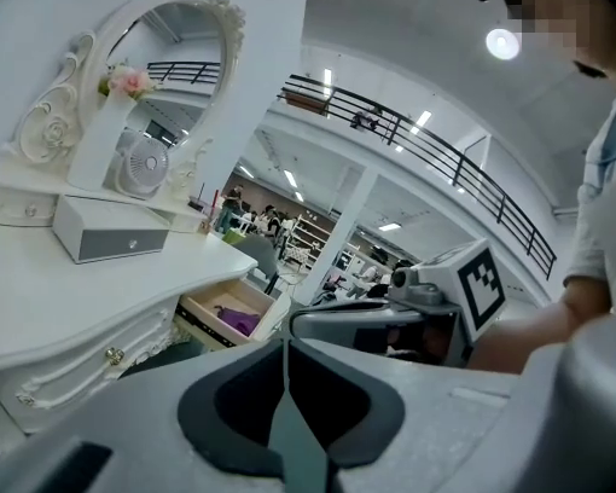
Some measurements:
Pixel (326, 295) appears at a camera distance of 268.1 cm.
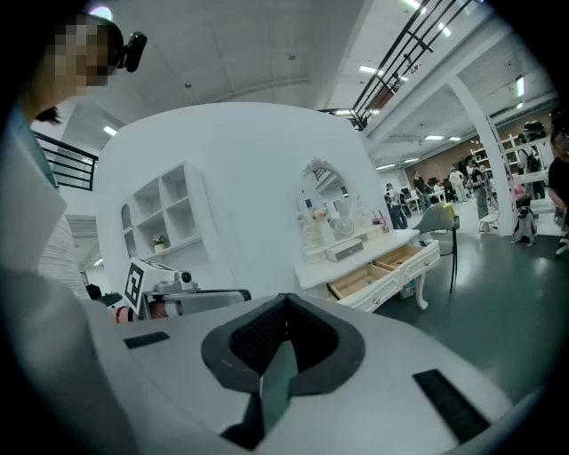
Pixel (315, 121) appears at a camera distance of 121.0 cm.
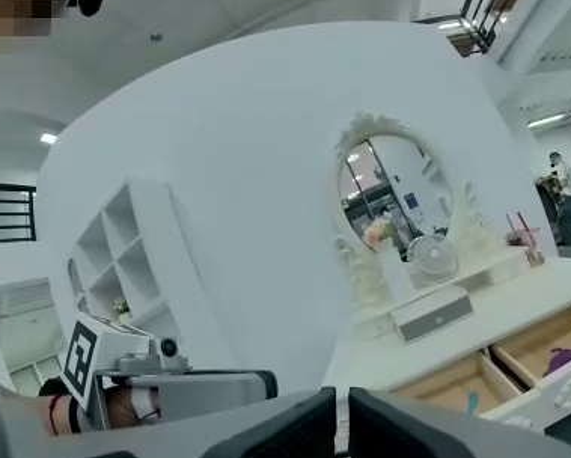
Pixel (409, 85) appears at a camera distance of 90.3 cm.
